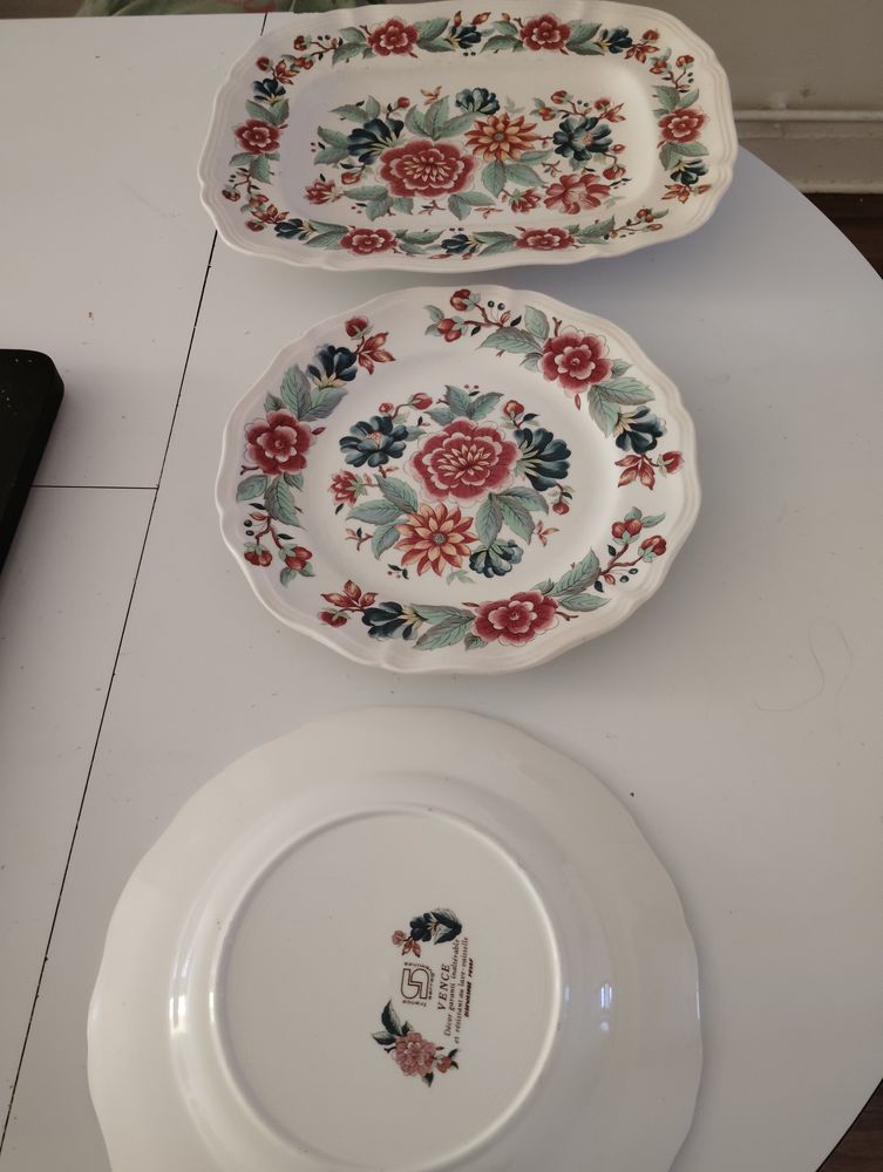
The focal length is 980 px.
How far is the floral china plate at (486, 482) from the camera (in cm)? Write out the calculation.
Opposite edges: (217, 479), (700, 482)
Actual span ≈ 25.1 cm
Span in the image = √((700 − 217)² + (482 − 479)²) = 483 px
Depth = focal length × actual span ÷ span in the image = 980 × 25.1 ÷ 483 = 50.9 cm
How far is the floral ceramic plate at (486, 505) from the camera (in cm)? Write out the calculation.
Opposite edges: (215, 487), (699, 484)
Actual span ≈ 25.2 cm
Span in the image = √((699 − 215)² + (487 − 484)²) = 484 px
Depth = focal length × actual span ÷ span in the image = 980 × 25.2 ÷ 484 = 51.0 cm
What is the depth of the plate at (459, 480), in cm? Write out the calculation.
Opposite edges: (215, 486), (700, 486)
Actual span ≈ 25.2 cm
Span in the image = 700 − 215 = 485 px
Depth = focal length × actual span ÷ span in the image = 980 × 25.2 ÷ 485 = 50.9 cm
